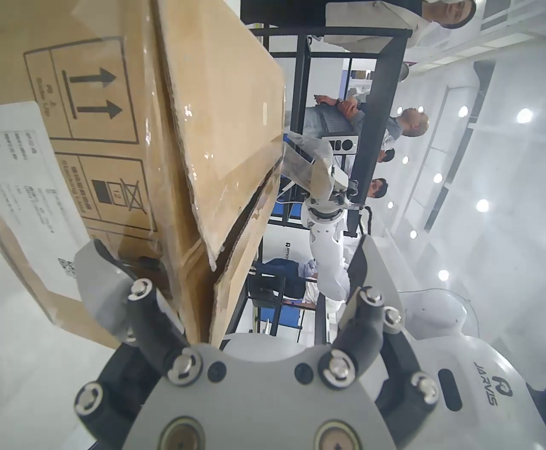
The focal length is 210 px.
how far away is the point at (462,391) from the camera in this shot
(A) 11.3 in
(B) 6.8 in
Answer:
A
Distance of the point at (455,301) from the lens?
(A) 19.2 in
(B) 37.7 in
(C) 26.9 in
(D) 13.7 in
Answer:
A
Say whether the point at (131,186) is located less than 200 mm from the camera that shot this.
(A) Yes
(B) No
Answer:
A
